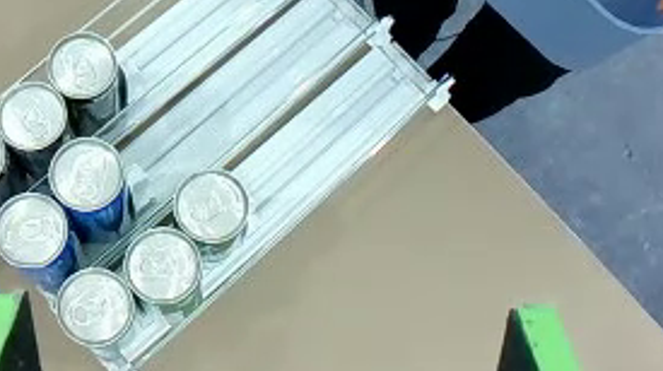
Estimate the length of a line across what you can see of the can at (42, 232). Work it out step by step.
True span ≈ 5.0 cm
Opposite edges: (14, 266), (62, 211)
Span in the image = √((62 − 14)² + (266 − 211)²) = 73 px
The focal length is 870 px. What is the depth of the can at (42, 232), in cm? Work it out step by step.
Distance = focal length × true span ÷ span in the image = 870 × 5.0 ÷ 73 = 59.6 cm
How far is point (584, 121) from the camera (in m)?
1.767
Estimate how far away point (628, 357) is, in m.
0.699
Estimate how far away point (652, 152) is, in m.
1.761
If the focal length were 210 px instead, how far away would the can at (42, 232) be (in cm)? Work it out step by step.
Distance = focal length × true span ÷ span in the image = 210 × 5.0 ÷ 73 = 14.4 cm
